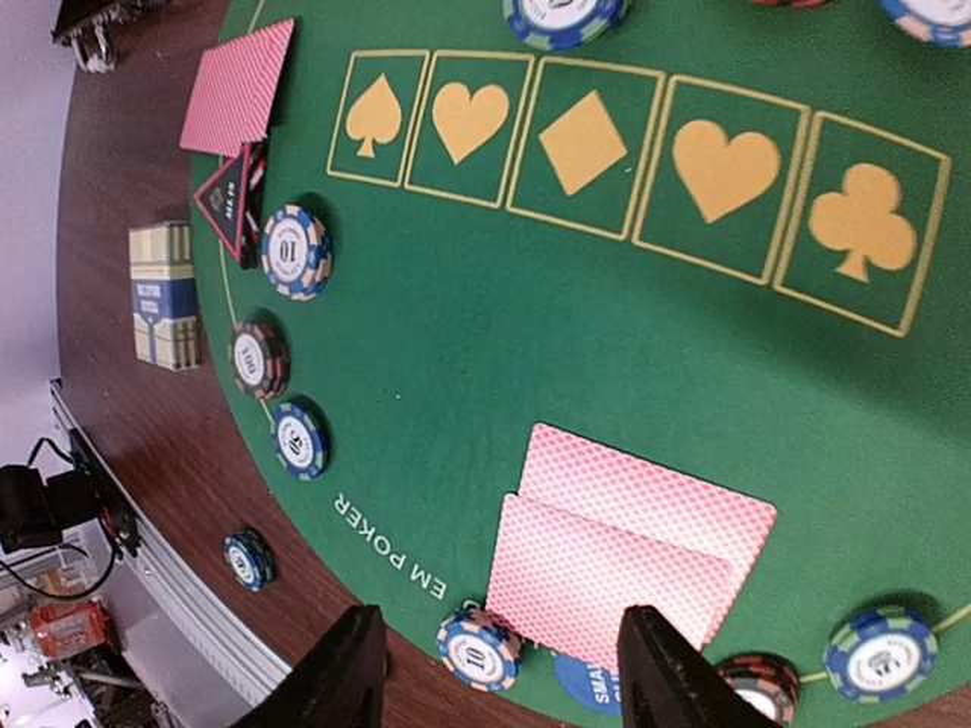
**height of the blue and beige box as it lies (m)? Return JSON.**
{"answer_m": 0.021}

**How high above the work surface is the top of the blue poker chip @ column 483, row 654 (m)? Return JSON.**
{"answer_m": 0.016}

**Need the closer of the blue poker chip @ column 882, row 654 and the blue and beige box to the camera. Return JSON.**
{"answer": "blue poker chip"}

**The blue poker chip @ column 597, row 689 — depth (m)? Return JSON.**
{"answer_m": 0.182}

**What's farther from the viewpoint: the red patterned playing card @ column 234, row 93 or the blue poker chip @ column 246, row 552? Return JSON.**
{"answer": "blue poker chip"}

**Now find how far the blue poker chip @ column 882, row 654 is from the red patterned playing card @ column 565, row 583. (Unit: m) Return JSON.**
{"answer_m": 0.123}

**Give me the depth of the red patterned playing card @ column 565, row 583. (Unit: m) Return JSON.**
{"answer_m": 0.182}

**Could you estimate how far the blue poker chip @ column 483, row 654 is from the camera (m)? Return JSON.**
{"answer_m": 0.195}

